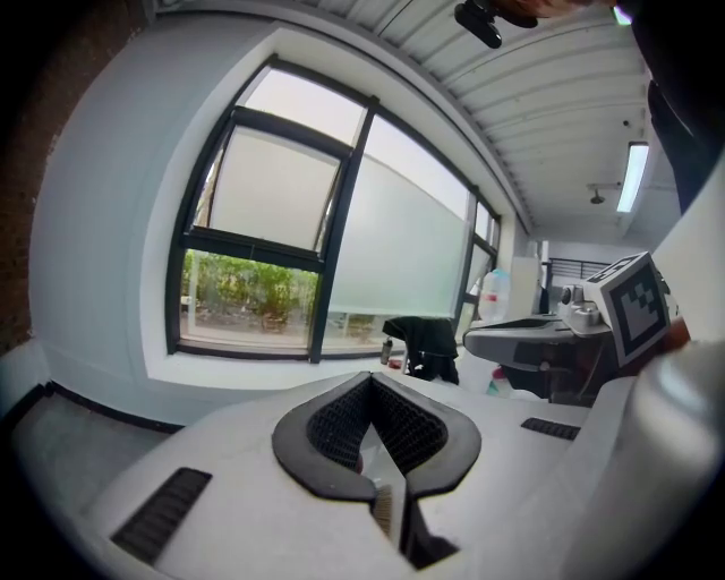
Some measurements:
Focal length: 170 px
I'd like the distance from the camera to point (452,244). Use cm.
176.5
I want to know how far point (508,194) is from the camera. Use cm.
171.9
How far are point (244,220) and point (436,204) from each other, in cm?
164.8
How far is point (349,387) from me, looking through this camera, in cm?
8.8
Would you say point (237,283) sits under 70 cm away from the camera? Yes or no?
no
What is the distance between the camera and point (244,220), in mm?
850
